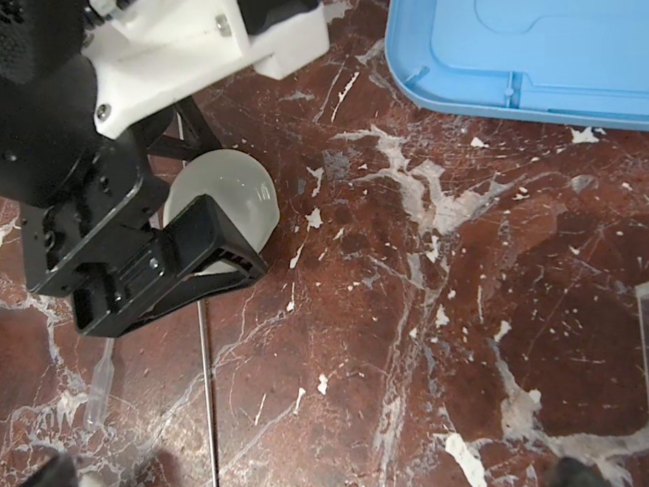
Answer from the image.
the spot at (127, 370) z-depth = 27.1 centimetres
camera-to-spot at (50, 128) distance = 15.1 centimetres
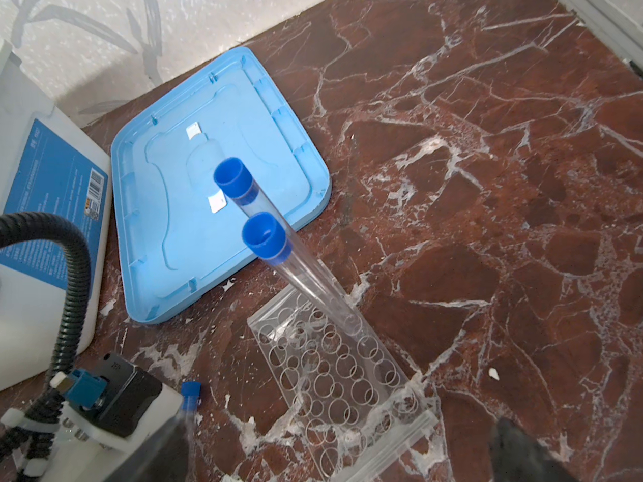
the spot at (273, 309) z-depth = 27.9 centimetres
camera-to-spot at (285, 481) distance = 25.0 centimetres
